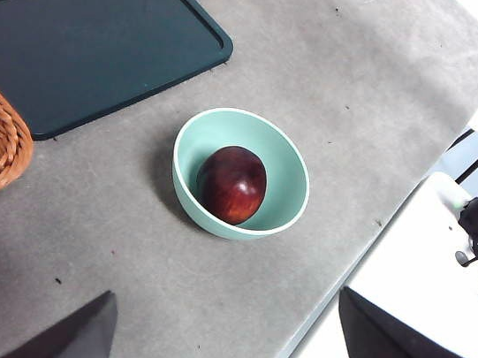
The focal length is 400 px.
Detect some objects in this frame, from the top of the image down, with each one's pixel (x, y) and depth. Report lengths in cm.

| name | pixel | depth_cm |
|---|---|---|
| dark red plum | [231, 182] | 32.0 |
| mint green bowl | [285, 201] | 35.5 |

